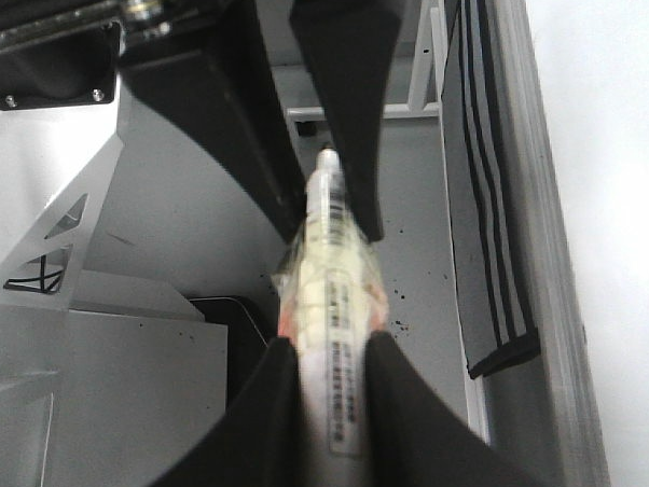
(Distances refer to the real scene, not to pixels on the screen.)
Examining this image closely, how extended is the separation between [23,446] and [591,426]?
1.542ft

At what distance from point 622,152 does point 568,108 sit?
0.040m

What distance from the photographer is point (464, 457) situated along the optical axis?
0.071 metres

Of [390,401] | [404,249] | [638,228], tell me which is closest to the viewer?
[390,401]

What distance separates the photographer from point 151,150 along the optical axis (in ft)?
4.343

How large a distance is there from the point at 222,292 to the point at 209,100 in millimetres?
1101

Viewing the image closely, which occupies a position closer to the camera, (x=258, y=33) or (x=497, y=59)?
(x=258, y=33)

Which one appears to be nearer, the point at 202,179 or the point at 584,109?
the point at 584,109

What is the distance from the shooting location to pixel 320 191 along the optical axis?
14.2 cm

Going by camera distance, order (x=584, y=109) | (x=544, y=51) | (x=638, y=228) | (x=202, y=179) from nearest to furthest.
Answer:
(x=638, y=228) → (x=584, y=109) → (x=544, y=51) → (x=202, y=179)

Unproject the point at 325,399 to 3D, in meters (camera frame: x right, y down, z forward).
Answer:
(0.000, 0.028, 0.095)

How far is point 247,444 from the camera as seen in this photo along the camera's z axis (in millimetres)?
75

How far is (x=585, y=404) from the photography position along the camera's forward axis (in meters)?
0.232

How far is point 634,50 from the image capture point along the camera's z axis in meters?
0.237

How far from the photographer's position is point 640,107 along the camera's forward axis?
9.10 inches

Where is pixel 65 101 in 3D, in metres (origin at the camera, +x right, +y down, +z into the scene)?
(-0.214, -0.117, 0.441)

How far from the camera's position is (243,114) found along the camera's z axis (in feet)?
0.369

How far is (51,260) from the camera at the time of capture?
1.766ft

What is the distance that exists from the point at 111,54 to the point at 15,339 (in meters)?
0.275

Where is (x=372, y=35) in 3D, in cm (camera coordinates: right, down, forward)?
(0.9, -4.0, 10.0)

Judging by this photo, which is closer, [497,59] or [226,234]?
[497,59]

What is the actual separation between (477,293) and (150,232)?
0.911 m
